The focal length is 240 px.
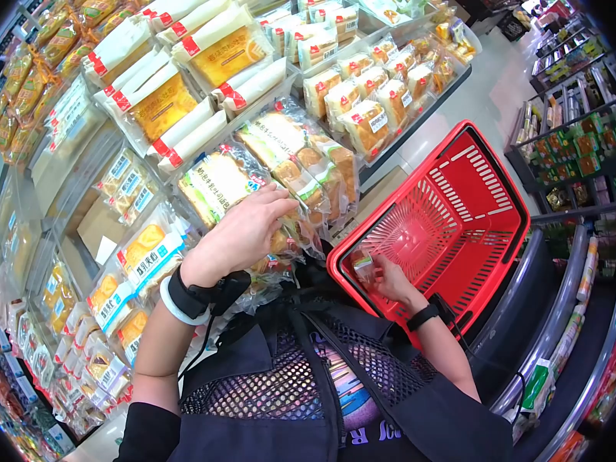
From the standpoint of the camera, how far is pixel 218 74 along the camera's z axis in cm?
29.1

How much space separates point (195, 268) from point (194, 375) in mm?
145

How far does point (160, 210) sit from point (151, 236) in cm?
4.5

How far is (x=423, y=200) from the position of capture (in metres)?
0.640

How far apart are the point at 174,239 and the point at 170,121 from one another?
0.602 ft

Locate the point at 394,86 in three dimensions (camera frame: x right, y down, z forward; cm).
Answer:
(18.1, -29.7, 40.1)

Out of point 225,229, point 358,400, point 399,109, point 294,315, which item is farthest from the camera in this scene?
point 399,109

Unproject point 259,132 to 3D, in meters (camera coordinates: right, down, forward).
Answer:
(-0.082, -0.168, 0.376)

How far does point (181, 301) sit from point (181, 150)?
0.224 m

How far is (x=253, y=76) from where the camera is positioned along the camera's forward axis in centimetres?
31.5

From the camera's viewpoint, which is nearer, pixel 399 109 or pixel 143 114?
pixel 143 114

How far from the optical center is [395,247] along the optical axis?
24.63 inches

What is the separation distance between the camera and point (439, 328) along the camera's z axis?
0.347 meters

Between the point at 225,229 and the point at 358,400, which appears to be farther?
the point at 225,229

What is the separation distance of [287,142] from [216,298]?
0.895ft

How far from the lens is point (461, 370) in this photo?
27.7 centimetres

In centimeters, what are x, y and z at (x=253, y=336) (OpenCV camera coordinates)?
(-5.7, 11.1, 22.7)

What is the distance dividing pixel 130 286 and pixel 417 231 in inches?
27.26

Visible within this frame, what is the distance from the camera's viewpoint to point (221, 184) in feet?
1.131

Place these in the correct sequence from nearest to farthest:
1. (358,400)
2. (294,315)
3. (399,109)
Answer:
(358,400) → (294,315) → (399,109)

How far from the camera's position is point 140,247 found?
297mm

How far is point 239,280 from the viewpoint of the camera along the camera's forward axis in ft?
0.867
